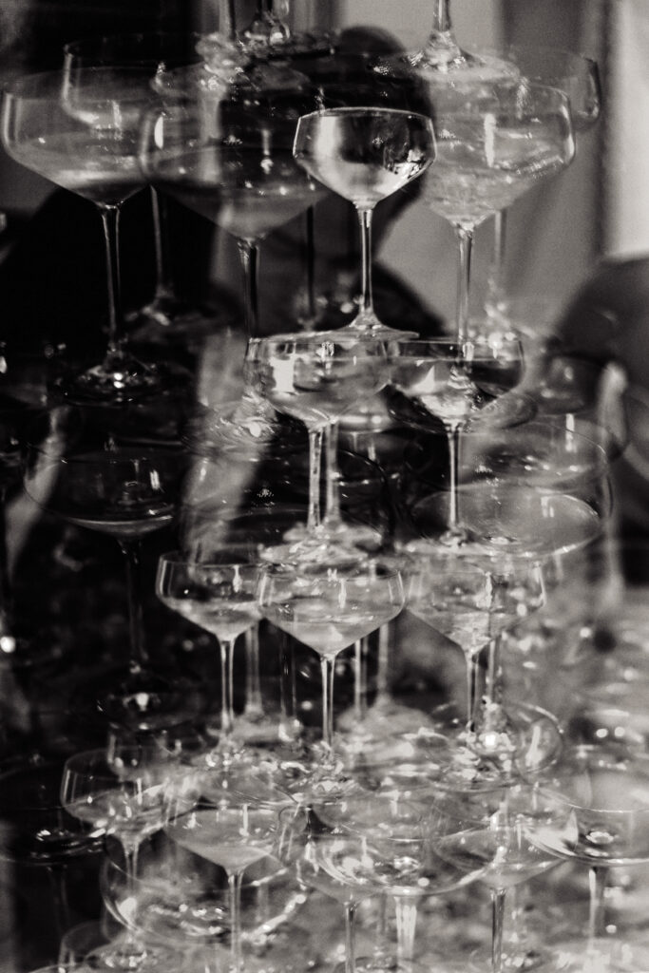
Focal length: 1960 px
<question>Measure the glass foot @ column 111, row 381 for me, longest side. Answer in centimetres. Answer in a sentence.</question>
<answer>Judging from the image, the glass foot @ column 111, row 381 is about 6.2 cm long.</answer>
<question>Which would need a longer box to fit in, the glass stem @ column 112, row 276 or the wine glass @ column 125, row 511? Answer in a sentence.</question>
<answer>Measured along its longest side, the larger of the glass stem @ column 112, row 276 and the wine glass @ column 125, row 511 is the wine glass.</answer>
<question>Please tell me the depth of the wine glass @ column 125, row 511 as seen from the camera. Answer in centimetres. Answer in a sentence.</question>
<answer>Relative to the camera, the wine glass @ column 125, row 511 sits at a depth of 108.8 cm.</answer>
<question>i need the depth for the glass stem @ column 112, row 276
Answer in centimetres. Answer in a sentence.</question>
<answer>The glass stem @ column 112, row 276 lies at roughly 111.6 cm from the camera.</answer>
